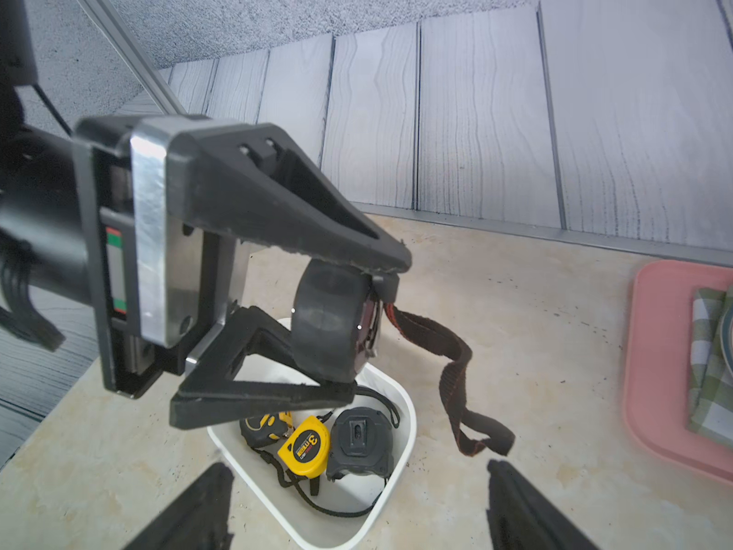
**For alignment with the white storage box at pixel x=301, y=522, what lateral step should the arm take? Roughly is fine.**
left 2 inches

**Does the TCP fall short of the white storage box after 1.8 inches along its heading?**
yes

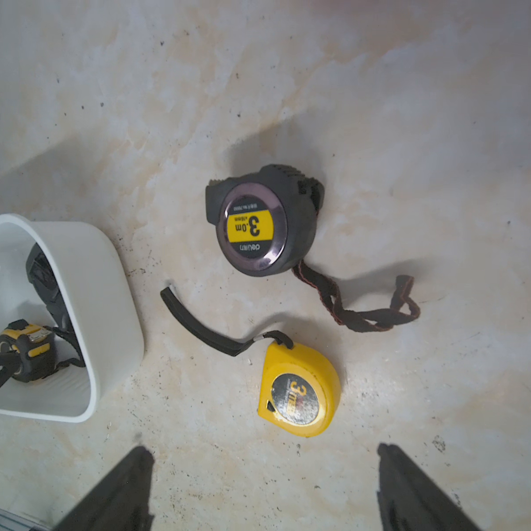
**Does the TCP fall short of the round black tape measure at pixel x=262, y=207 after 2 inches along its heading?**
yes

